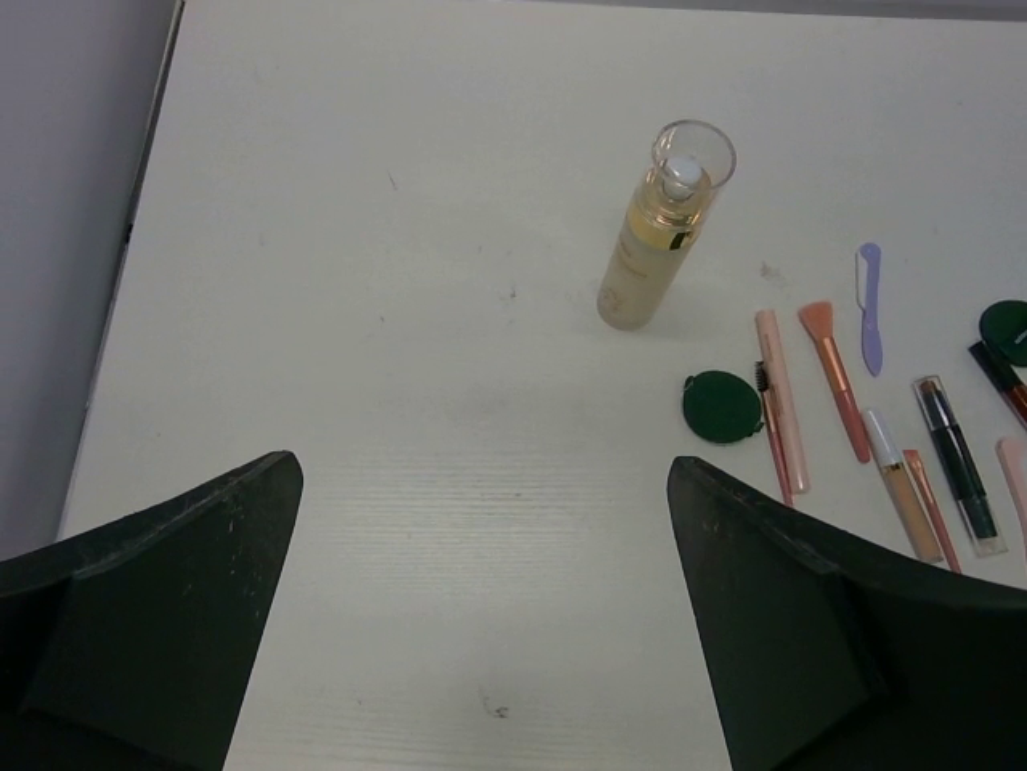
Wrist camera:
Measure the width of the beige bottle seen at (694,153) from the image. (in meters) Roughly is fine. 0.04 m
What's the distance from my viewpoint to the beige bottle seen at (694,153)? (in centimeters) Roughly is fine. 30 cm
